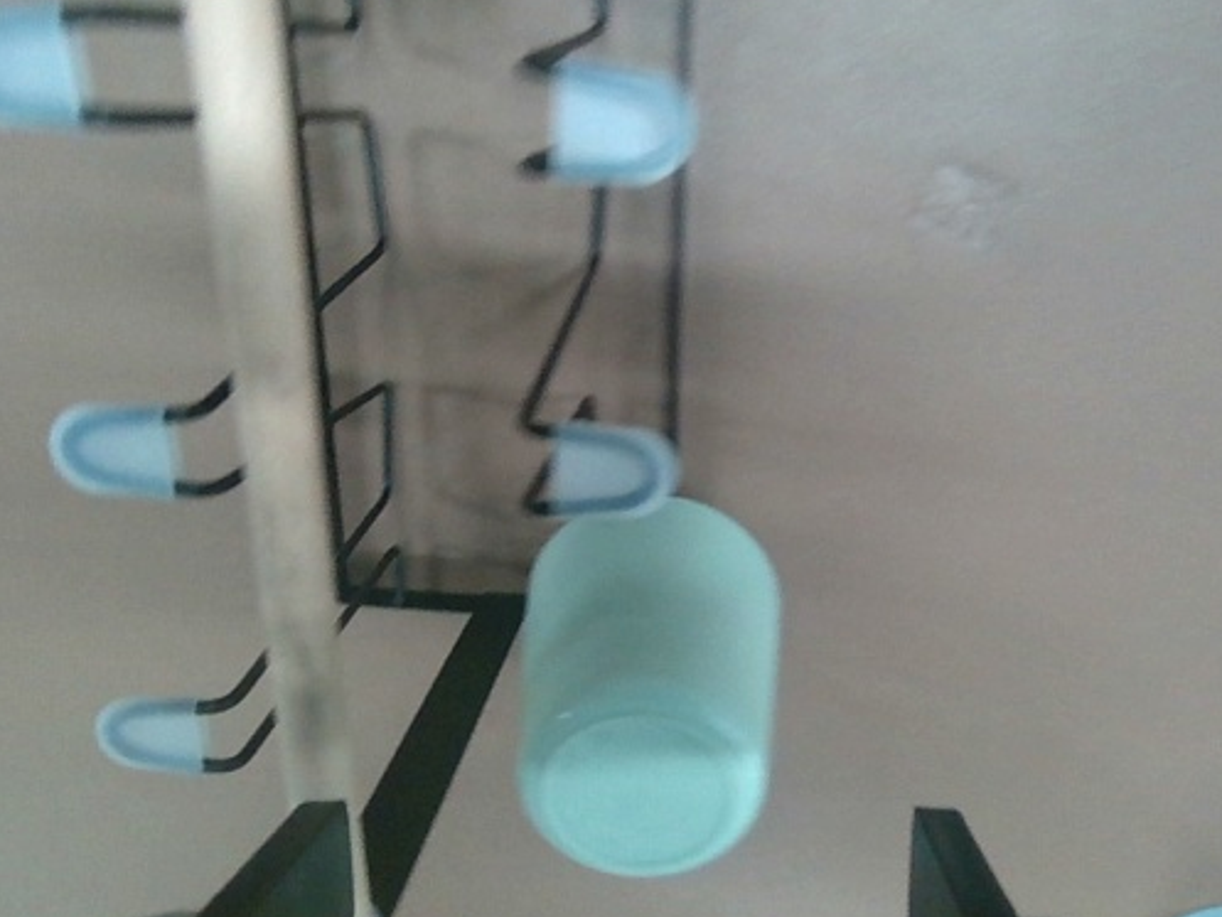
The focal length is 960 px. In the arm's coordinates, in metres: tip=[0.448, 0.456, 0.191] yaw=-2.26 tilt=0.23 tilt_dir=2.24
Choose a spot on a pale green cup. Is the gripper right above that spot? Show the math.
Pale green cup: at (652, 625)
Where the gripper would land: (675, 601)
Error right in the image ≈ -0.006 m
Error up in the image ≈ -0.002 m
Image right, in the arm's axes = (cos(yaw), sin(yaw)) = (cos(-2.26), sin(-2.26)) = (-0.636, -0.772)
Image up, in the arm's axes = (-sin(yaw), cos(yaw)) = (0.772, -0.636)
Move = error right × image right + error up × image up = -0.006 × (-0.636, -0.772) + (-0.002) × (0.772, -0.636) = (0.002, 0.006) m
Target = tip + move = (0.448, 0.456) + (0.002, 0.006) = (0.450, 0.462) m
Distance to move = √(0.002² + 0.006²) = 0.006 m
Lined up (within 0.02 m)? 0.006 < 0.02, so yes
